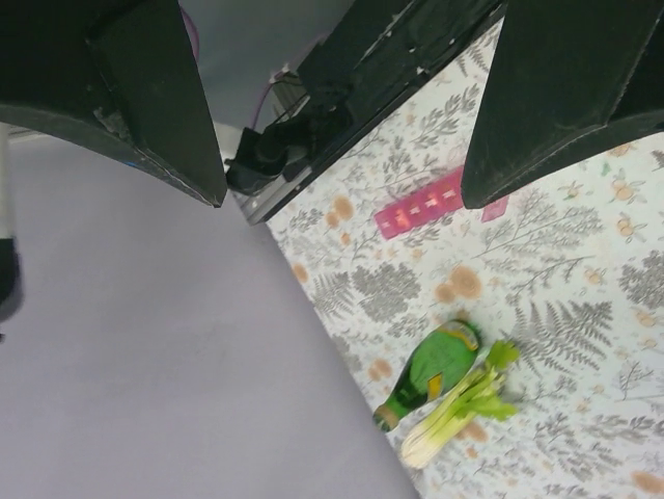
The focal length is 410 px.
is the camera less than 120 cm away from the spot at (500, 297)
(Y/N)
Y
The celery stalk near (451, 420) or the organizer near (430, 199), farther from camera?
celery stalk
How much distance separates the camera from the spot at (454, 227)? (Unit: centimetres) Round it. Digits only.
51
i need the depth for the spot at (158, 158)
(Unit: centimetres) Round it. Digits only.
10
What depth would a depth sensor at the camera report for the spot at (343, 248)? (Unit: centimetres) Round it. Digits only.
68
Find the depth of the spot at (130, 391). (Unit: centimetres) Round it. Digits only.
65
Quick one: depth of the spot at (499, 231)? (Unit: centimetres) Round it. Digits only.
47
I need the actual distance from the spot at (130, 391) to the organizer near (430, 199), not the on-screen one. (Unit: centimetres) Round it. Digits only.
56
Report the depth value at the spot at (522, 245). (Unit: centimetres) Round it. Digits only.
45
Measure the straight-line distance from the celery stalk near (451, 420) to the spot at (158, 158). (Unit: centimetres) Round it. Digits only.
63
